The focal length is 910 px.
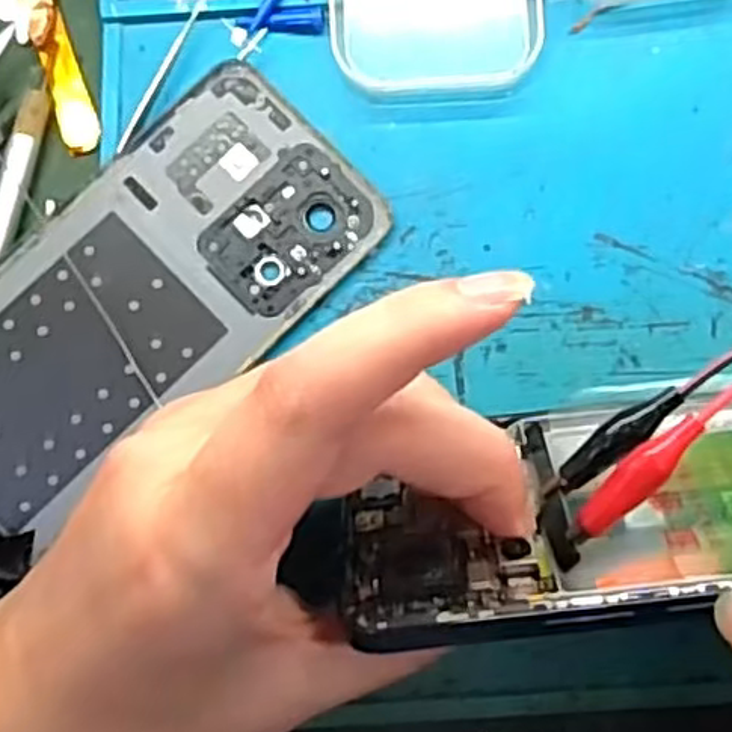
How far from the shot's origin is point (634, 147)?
264 mm

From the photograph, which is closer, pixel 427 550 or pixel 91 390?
pixel 427 550

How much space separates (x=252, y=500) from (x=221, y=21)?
0.567 feet

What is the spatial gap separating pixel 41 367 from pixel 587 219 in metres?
0.163

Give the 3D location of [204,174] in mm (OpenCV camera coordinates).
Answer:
(-47, -57, 269)

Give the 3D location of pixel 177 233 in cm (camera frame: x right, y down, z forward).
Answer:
(-5.4, -3.9, 26.7)

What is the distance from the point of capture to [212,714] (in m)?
0.203

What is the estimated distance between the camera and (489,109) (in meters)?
0.271

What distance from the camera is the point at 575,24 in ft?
0.892

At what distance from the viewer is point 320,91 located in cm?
27.3

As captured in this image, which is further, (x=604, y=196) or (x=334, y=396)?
(x=604, y=196)

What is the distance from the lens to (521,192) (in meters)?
0.267

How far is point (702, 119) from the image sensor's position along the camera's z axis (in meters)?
0.263

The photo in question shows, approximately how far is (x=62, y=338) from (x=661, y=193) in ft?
0.586

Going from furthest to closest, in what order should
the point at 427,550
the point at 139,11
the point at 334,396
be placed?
the point at 139,11, the point at 427,550, the point at 334,396

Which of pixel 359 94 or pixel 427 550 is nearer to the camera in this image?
pixel 427 550

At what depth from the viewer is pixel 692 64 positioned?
265mm

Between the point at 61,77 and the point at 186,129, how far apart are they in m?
0.049

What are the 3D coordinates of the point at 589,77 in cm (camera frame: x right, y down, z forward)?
(6.8, -8.8, 26.8)

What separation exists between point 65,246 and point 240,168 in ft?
0.179

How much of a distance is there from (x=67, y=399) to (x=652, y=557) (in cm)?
16.3

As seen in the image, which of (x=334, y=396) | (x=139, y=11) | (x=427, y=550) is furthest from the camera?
(x=139, y=11)

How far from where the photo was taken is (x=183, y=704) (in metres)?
0.199
